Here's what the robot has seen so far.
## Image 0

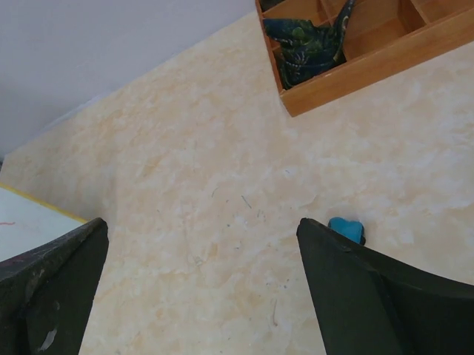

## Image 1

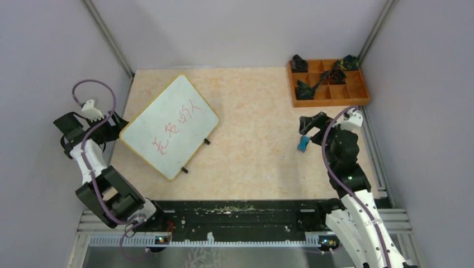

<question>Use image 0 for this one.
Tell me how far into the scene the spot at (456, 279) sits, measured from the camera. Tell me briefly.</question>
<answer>That's 0.294 m.</answer>
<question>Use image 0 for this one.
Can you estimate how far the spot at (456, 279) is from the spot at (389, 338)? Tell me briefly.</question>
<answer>Just about 0.272 m.</answer>
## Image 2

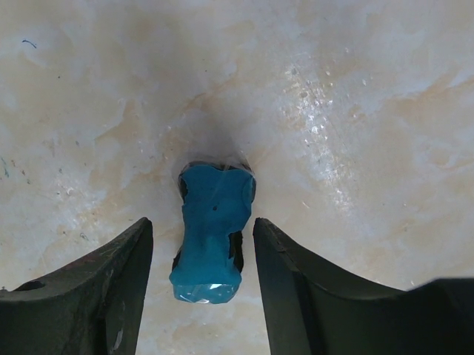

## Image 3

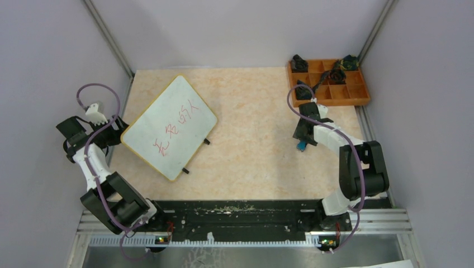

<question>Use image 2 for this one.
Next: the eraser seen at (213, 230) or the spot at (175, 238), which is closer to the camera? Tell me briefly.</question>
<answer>That's the eraser seen at (213, 230).</answer>
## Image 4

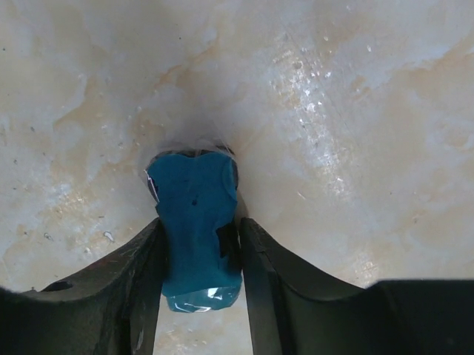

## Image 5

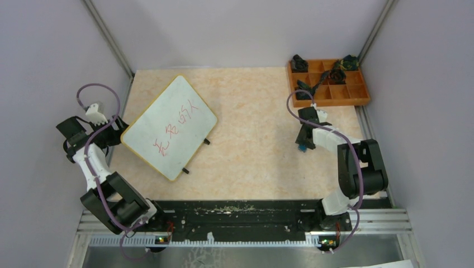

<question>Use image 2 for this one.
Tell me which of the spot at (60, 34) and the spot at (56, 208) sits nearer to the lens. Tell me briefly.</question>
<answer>The spot at (60, 34) is in front.</answer>
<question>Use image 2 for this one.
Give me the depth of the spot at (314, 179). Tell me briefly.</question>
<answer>Close to 0.169 m.</answer>
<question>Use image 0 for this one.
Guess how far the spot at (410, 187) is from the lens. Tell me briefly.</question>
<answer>Around 0.343 m.</answer>
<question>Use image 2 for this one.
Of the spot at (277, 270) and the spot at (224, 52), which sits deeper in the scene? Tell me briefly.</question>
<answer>Probably the spot at (224, 52).</answer>
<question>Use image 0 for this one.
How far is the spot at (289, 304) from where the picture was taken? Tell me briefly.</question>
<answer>Its depth is about 0.351 m.</answer>
